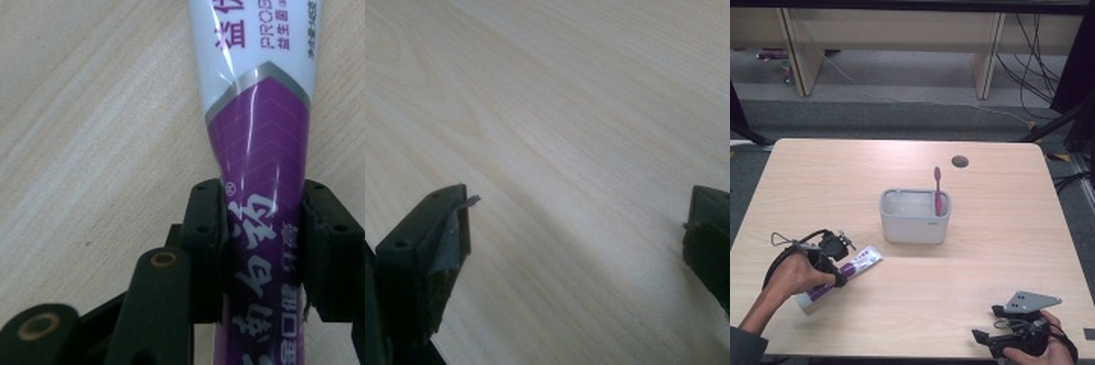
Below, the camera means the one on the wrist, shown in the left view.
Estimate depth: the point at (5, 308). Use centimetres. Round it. ~13 cm
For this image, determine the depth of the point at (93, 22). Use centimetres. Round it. ~11 cm
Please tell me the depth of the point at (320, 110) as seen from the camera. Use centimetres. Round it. ~11 cm
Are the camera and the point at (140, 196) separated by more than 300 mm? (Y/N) N
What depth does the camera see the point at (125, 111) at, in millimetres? ~115 mm
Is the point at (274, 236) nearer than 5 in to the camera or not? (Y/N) Y
